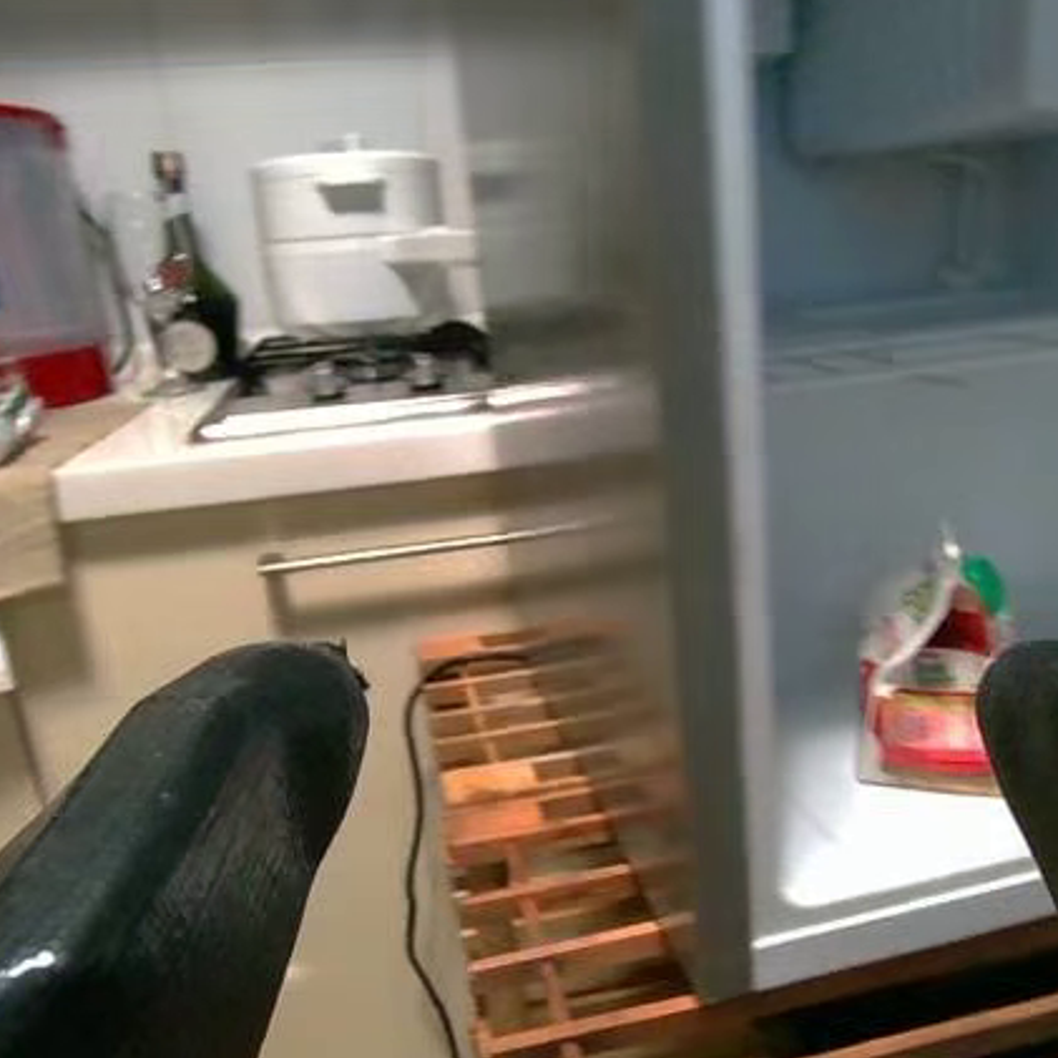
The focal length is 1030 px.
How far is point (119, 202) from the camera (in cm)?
108.2
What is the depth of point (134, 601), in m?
0.743
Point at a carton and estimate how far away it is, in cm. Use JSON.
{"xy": [931, 677], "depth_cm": 45.9}
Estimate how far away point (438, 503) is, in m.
0.775
